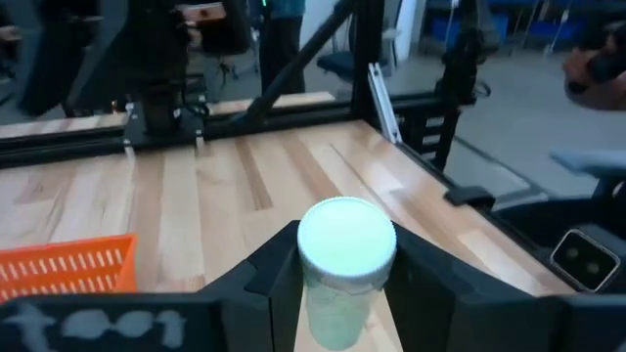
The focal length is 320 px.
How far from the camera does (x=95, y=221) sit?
1.189 ft

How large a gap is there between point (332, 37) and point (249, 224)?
33.8cm

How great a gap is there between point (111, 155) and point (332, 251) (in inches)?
20.83

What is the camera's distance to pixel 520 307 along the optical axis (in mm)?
41

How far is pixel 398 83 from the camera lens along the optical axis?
344.0cm

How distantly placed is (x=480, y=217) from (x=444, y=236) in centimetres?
6.3

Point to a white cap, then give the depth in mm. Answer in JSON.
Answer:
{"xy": [346, 238], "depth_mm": 85}

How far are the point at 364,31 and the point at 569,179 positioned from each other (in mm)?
2009

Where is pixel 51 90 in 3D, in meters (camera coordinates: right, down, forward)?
(-0.158, -0.053, 0.187)

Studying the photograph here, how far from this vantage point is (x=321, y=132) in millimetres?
575

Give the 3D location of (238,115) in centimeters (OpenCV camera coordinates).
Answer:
(-13.5, -11.0, 55.5)

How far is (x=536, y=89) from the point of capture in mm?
3388

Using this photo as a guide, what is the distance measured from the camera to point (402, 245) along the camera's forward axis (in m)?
0.083

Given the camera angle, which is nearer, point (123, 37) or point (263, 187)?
point (123, 37)

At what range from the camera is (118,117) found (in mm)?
622

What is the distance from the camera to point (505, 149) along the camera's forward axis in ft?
7.323

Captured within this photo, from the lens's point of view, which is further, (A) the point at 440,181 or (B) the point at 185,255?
(A) the point at 440,181

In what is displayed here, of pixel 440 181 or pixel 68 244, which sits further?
pixel 440 181
